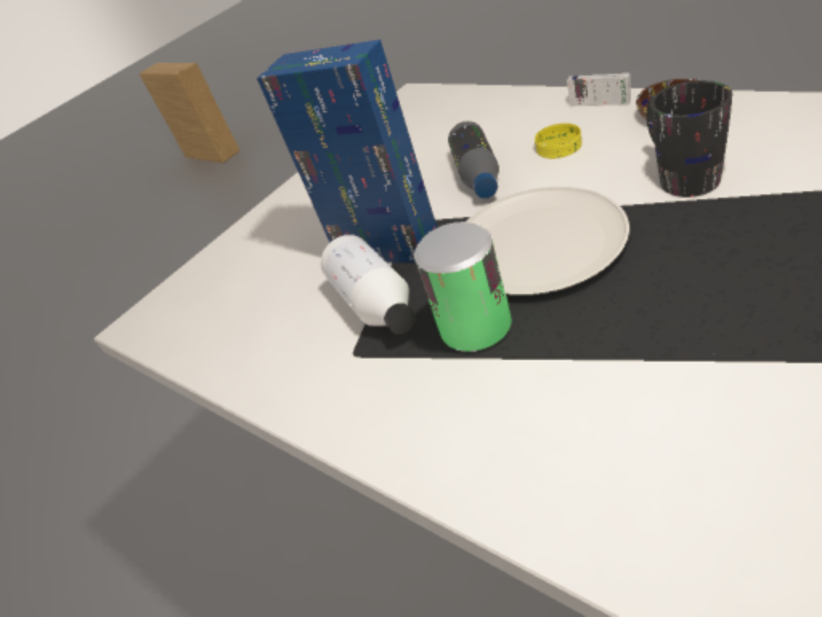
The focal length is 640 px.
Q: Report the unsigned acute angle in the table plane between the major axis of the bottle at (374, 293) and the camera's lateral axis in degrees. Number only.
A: 61
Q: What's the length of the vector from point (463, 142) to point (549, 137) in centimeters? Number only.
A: 13.2
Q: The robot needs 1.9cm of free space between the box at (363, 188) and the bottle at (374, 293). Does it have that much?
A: No
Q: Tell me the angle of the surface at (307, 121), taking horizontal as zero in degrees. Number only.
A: 90
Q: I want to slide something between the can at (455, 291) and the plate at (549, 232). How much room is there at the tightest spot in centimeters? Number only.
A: 0.5
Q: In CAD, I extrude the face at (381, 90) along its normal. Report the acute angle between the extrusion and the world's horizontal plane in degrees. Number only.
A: 0
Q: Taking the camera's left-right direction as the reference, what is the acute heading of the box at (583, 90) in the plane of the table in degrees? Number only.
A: 29
